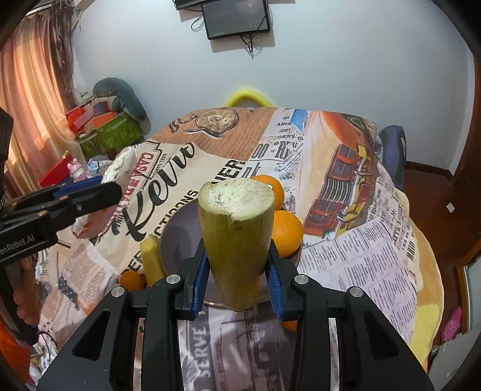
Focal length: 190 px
The span of the long yellow fruit at 236,209 from edge to edge is 1.2 inches.
Between the small orange at 288,232 and the plate at 181,236, the one lying at greater depth is the plate.
Of the pink toy at 77,170 and the long yellow fruit at 236,209, the one nearer the lens is the long yellow fruit.
